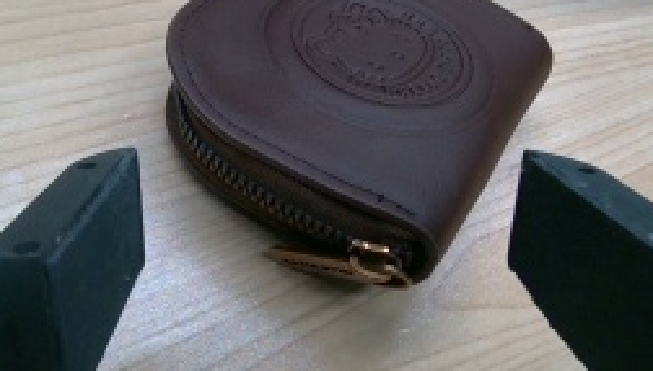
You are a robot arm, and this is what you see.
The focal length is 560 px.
- the brown pouch @ (x=361, y=89) depth: 13.7 cm.
- viewer distance to the spot at (x=216, y=193): 14.5 cm.
- the brown pouch @ (x=361, y=89) distance from the spot at (x=597, y=206): 6.7 cm.
- d(the spot at (x=465, y=175), the spot at (x=501, y=265)): 3.7 cm.
- the spot at (x=542, y=55) vs the spot at (x=465, y=175) depth delta: 4.1 cm.
